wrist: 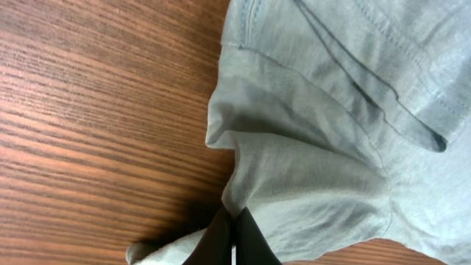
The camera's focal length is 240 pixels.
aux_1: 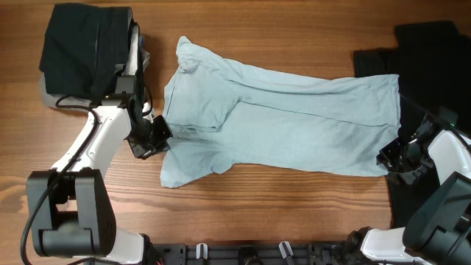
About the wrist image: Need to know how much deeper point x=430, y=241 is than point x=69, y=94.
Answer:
Estimated 0.170 m.
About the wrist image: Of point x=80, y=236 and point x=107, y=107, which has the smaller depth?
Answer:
That would be point x=107, y=107.
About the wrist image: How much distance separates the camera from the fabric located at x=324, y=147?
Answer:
Maybe 0.144 m.
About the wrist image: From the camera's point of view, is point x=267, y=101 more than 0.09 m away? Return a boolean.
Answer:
true
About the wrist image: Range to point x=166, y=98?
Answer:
Around 0.108 m.
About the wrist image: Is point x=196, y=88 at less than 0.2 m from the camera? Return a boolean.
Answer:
true
